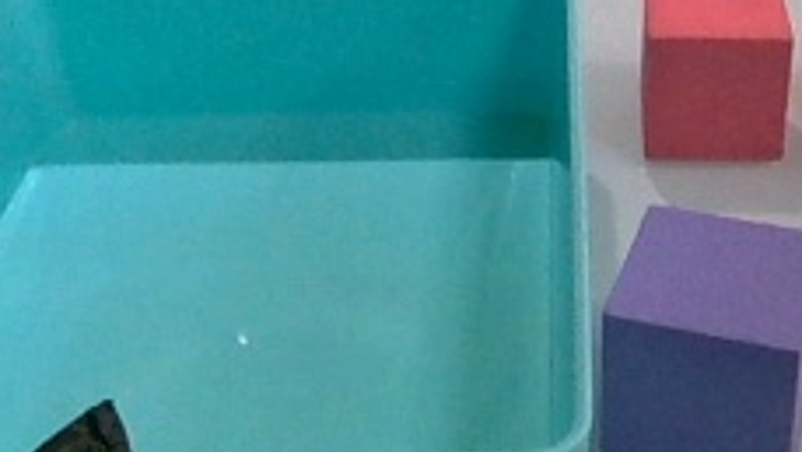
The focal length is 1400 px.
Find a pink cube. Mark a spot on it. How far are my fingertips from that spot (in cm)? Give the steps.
Where the fingertips would meet: at (661, 393), depth ≈ 10.2 cm
Pink cube: at (716, 26), depth ≈ 56.4 cm
Ahead = object depth - fingertip depth = 56.4 - 10.2 = 46.2 cm
Right of the fingertips ≈ 6.3 cm
Down from the fingertips ≈ -5.0 cm
Straight-line distance = √(ahead² + right² + down²) = √(46.2² + 6.3² + (-5.0)²) = 46.9 cm
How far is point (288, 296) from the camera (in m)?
0.516
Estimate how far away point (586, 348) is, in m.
0.325
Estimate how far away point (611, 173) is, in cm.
58.5
